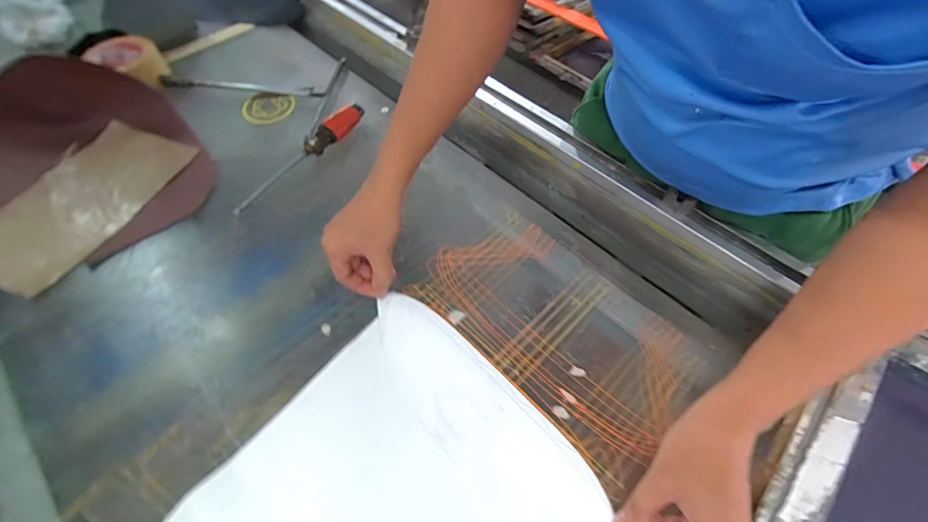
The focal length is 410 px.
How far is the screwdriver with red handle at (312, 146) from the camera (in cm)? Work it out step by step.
Edge pixels: (234, 210), (364, 111)
Actual span ≈ 23.4 cm
Span in pixels = √((364 - 234)² + (210 - 111)²) = 163 px
Depth = focal length · actual span / span in pixels = 410 · 23.4 / 163 = 58.9 cm
